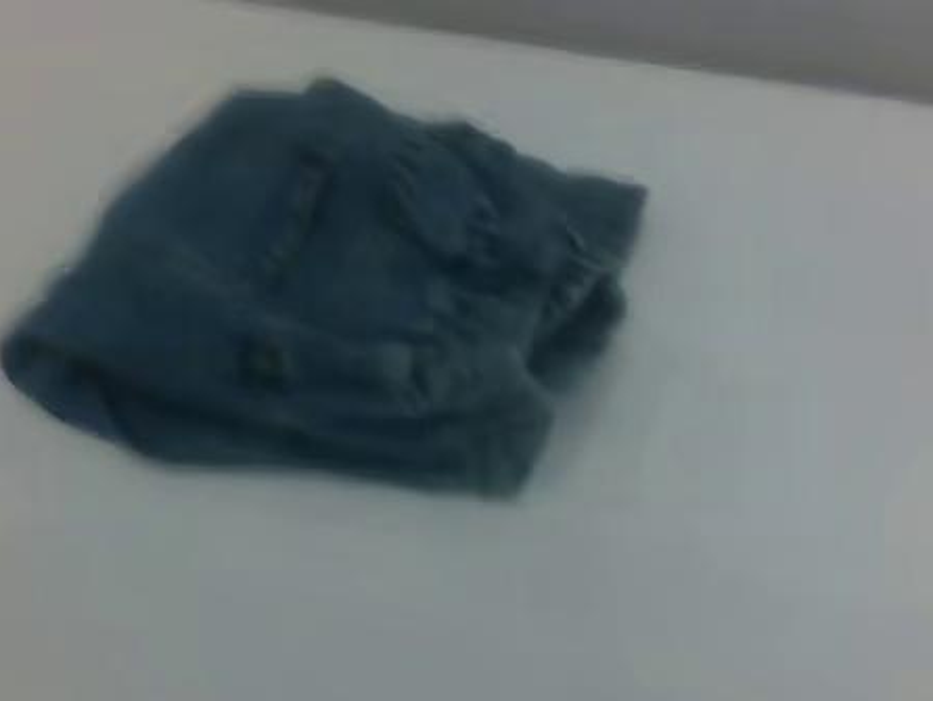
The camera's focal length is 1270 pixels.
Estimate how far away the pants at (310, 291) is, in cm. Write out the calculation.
True span ≈ 24.4 cm
Edges: (101, 222), (567, 377)
Span in the image = √((567 - 101)² + (377 - 222)²) = 491 px
Distance from the camera = focal length · true span / span in the image = 1270 · 24.4 / 491 = 63.1 cm
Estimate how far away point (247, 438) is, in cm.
58.0
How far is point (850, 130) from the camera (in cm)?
71.6
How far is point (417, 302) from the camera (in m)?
0.575
